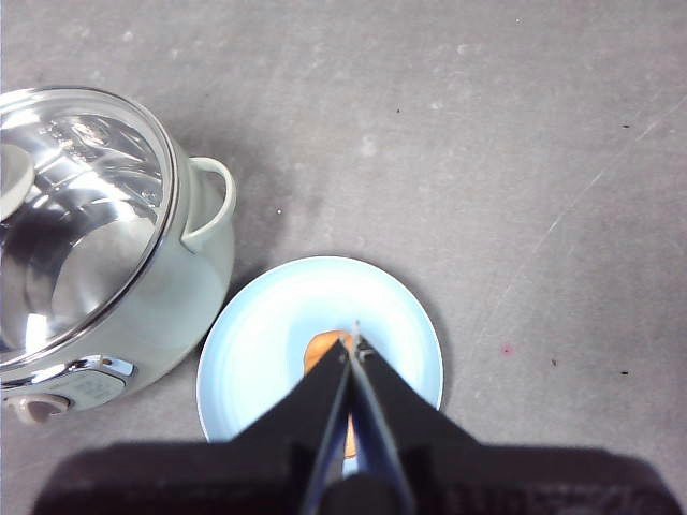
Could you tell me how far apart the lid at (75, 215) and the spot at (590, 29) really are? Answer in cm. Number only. 56.8
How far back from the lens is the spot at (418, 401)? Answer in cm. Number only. 9.4
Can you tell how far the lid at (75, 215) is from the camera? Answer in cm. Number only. 46.4
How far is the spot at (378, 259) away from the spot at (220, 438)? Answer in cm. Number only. 20.3
